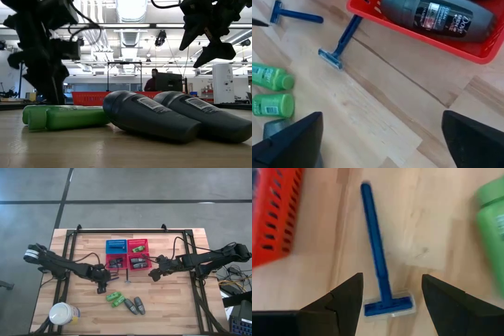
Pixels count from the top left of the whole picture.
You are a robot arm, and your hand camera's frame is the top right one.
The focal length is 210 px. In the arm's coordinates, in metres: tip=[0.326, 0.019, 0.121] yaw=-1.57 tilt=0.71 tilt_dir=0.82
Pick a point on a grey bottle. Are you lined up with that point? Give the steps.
Grey bottle: pixel (438, 13)
Going straight down, the gripper lands at: (441, 116)
Gap right in the image ≈ 0.008 m
Gap up in the image ≈ 0.096 m
Image right, in the arm's axes = (cos(yaw), sin(yaw)) = (cos(-1.57), sin(-1.57)) = (0.001, -1.000)
Image up, in the arm's axes = (-sin(yaw), cos(yaw)) = (1.000, 0.001)
Move = gap right * image right + gap up * image up = 0.008 * (0.001, -1.000) + 0.096 * (1.000, 0.001) = (0.096, -0.008) m
Target = tip + move = (0.326, 0.019) + (0.096, -0.008) = (0.422, 0.011) m
Distance to move = sqrt(0.096^2 + (-0.008)^2) = 0.096 m
Lined up (within 0.02 m)? 0.096 >= 0.02, so no
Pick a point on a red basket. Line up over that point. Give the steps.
Red basket: pixel (487, 52)
Going straight down, the gripper lands at: (441, 116)
Gap right in the image ≈ 0.046 m
Gap up in the image ≈ 0.052 m
Image right, in the arm's axes = (cos(yaw), sin(yaw)) = (cos(-1.57), sin(-1.57)) = (0.001, -1.000)
Image up, in the arm's axes = (-sin(yaw), cos(yaw)) = (1.000, 0.001)
Move = gap right * image right + gap up * image up = 0.046 * (0.001, -1.000) + 0.052 * (1.000, 0.001) = (0.052, -0.046) m
Target = tip + move = (0.326, 0.019) + (0.052, -0.046) = (0.378, -0.027) m
Distance to move = sqrt(0.052^2 + (-0.046)^2) = 0.069 m
Lined up before the move (within 0.02 m)? 0.069 >= 0.02, so no
